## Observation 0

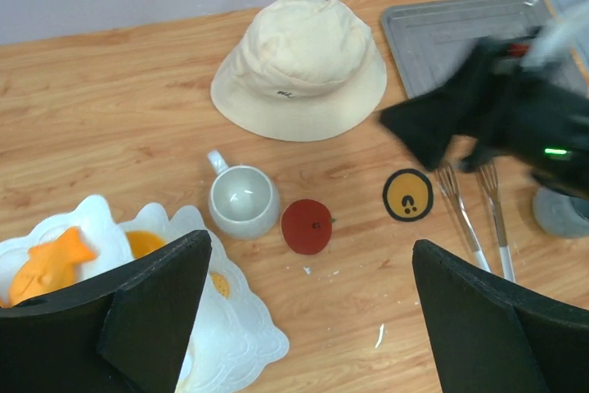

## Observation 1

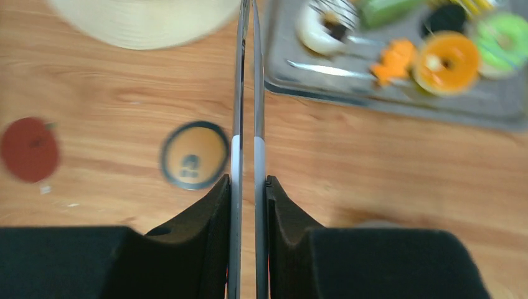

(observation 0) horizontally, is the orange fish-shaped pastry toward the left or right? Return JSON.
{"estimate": "left"}
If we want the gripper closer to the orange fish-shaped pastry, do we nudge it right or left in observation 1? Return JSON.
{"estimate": "right"}
